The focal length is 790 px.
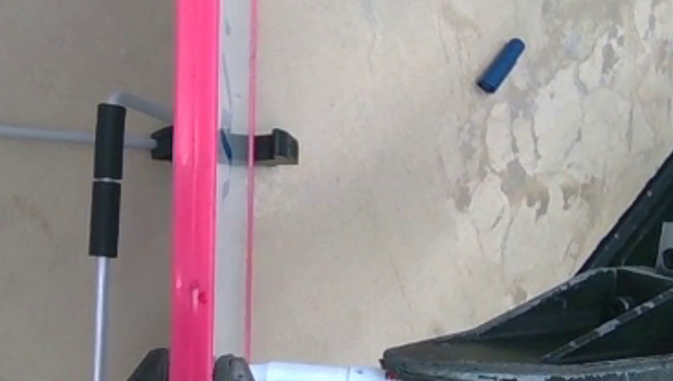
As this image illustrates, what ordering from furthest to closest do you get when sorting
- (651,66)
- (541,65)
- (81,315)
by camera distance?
1. (651,66)
2. (541,65)
3. (81,315)

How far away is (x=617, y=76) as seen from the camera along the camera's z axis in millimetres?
582

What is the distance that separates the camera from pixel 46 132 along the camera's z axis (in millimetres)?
344

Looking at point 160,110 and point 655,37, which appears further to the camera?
point 655,37

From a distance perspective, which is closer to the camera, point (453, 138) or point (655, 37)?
point (453, 138)

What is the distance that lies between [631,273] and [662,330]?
0.021 meters

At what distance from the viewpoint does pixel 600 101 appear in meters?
0.571

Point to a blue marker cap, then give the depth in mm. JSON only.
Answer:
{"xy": [499, 65], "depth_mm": 508}

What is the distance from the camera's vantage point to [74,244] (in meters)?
0.351

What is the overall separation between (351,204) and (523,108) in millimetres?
149

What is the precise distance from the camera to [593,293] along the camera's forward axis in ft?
0.733

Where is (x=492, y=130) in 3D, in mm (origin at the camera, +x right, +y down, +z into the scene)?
(95, -36, 509)

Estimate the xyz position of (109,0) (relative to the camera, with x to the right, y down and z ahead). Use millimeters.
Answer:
(-107, -89, 365)

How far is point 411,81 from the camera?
0.472m

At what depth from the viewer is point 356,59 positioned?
17.70 inches

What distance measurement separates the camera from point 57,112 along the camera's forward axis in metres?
0.349

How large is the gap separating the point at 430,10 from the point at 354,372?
1.079 ft

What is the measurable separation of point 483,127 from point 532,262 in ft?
0.318
